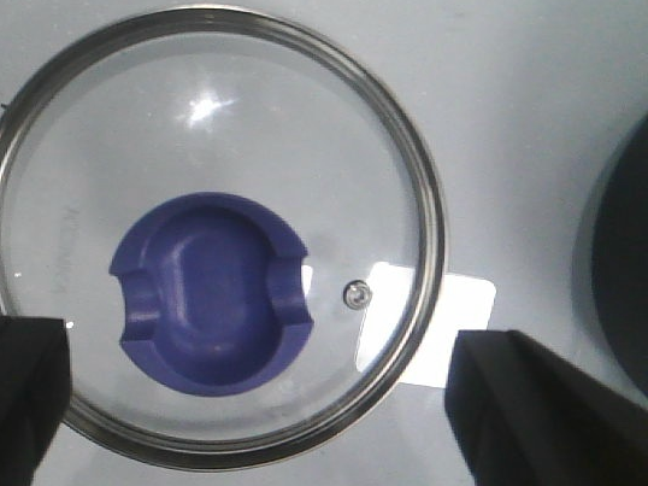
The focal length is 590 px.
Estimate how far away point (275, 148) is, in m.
0.215
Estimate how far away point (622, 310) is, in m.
0.219
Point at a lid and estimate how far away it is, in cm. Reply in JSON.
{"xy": [290, 249], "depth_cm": 16.5}
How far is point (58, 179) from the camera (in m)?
0.213
